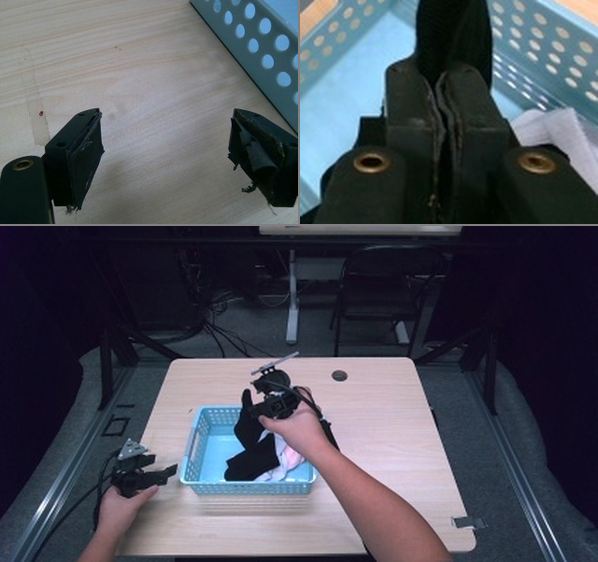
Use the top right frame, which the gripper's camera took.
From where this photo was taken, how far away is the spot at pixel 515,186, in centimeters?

7.0 cm

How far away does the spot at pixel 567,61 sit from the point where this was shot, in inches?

10.8 in

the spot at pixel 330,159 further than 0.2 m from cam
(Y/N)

Y

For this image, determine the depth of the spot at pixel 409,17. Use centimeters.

34.1 cm

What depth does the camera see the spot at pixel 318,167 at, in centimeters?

31.1 cm

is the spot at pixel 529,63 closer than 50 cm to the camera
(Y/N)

Y

